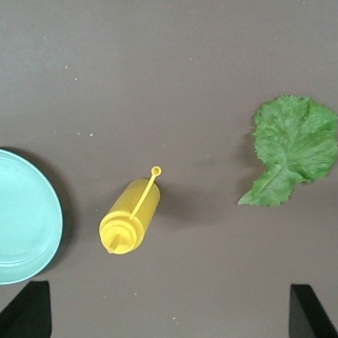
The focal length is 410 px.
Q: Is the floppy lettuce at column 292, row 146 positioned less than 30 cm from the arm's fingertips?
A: No
